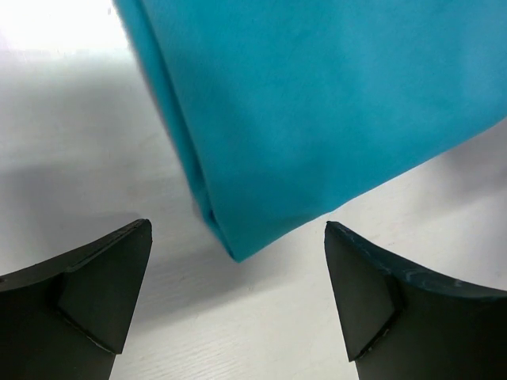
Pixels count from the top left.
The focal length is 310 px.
### Give the horizontal offset in the image from the fingertips to the cloth at (298, 103). Reply in plain English.
The side-to-side move that centers the gripper on the cloth at (298, 103) is 1.2 inches to the right.

### Please estimate how far the cloth at (298, 103) lies ahead of the gripper tips along its pointing axis. Reply in plain English.
The along-axis distance from the fingertips to the cloth at (298, 103) works out to 2.2 inches.

